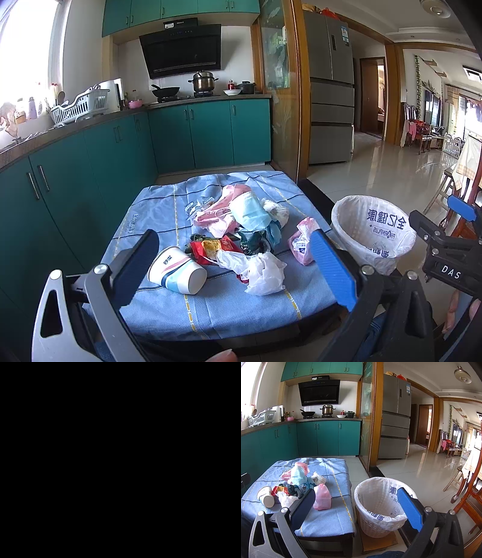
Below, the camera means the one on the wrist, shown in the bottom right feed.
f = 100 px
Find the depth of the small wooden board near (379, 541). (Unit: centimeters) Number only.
39.6
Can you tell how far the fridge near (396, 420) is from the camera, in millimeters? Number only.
1809
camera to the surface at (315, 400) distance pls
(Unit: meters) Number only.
1.793
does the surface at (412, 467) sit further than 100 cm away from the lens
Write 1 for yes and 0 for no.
1
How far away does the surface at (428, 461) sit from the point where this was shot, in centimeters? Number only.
229.6
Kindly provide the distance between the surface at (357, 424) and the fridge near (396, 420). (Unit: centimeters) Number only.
78.7
